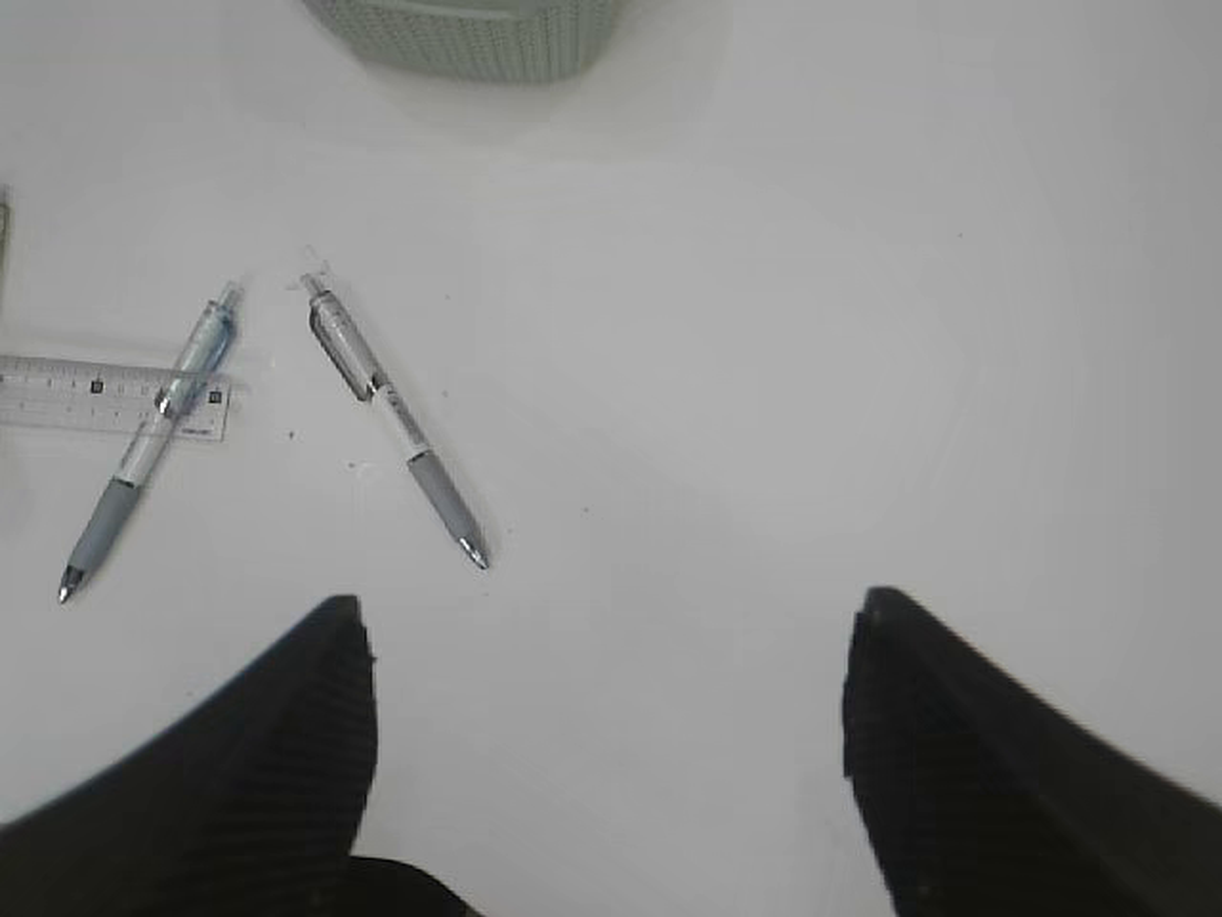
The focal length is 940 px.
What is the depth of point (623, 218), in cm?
42.0
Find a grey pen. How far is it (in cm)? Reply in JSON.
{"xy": [333, 325], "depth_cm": 40.5}
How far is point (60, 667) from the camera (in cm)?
39.5
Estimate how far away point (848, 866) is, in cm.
38.5
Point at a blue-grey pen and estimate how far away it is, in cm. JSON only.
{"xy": [205, 348], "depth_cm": 40.5}
